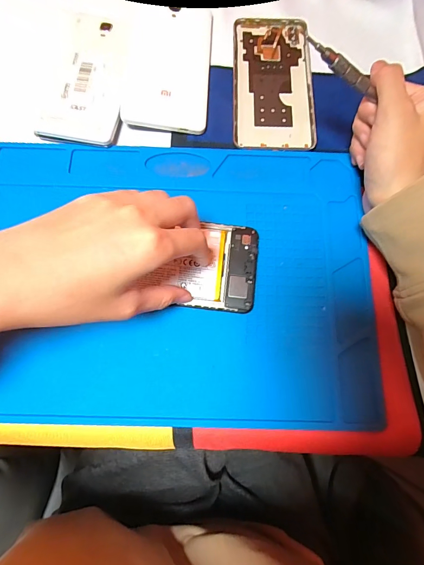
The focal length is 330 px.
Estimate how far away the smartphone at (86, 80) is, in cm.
30.2
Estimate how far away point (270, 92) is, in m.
0.311
